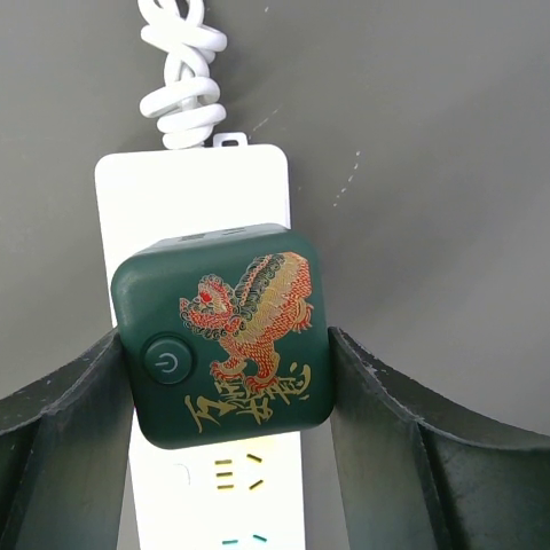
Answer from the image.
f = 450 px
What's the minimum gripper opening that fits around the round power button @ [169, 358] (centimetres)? I'd say 1.3 cm.
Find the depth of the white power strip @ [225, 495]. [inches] The camera is 8.0 in from the white power strip @ [225, 495].
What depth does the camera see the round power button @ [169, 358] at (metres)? 0.118 m from the camera.
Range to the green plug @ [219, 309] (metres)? Approximately 0.118 m.
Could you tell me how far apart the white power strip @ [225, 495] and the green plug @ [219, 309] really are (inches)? That's roughly 4.9 in.
